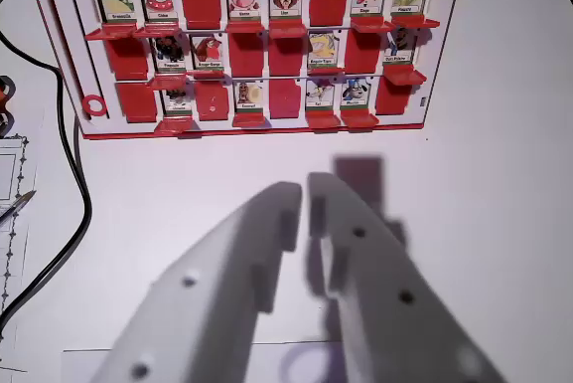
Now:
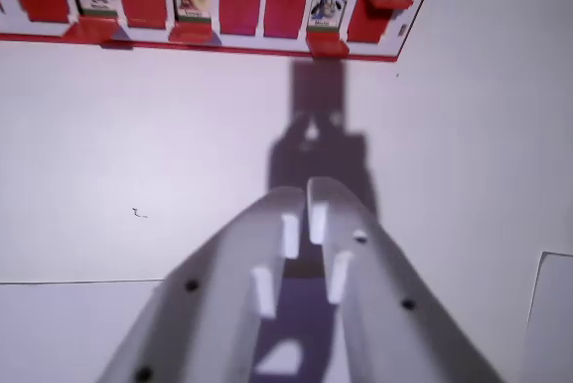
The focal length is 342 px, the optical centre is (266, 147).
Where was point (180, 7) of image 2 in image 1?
[238, 102]
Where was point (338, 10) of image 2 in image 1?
[364, 91]
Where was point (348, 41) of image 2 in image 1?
[376, 114]
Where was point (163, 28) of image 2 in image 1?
[226, 119]
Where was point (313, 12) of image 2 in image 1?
[344, 95]
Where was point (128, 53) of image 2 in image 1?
[199, 140]
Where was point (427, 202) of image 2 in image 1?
[479, 257]
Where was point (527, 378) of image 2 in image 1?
out of view
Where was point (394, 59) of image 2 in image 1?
[420, 126]
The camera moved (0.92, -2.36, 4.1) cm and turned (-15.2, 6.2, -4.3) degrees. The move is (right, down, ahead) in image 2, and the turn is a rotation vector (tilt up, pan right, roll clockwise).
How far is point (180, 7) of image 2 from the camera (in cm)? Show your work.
Same point in image 1: (238, 102)
Lens distortion: small
With the camera's turn undone = (238, 102) rotated by (15.2, -6.2, 4.3) degrees = (204, -1)
Shift in x = 204 - 180 = 24 px
Pixels from centre = 204 - 266 = -62 px
Depth = (focal length * move right - pixels from centre * move ahead) / shift = (342 * 0.92 - (-62) * 4.1) / 24 = (314.64 - (-254.2)) / 24 = 568.84 / 24 = 23.7 cm
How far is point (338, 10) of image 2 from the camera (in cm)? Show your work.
Same point in image 1: (364, 91)
Lens distortion: small
With the camera's turn undone = (364, 91) rotated by (15.2, -6.2, 4.3) degrees = (339, 1)
Shift in y = 1 - 10 = -9 px, too small to triangulate
Depth by eye: about 24.6 cm
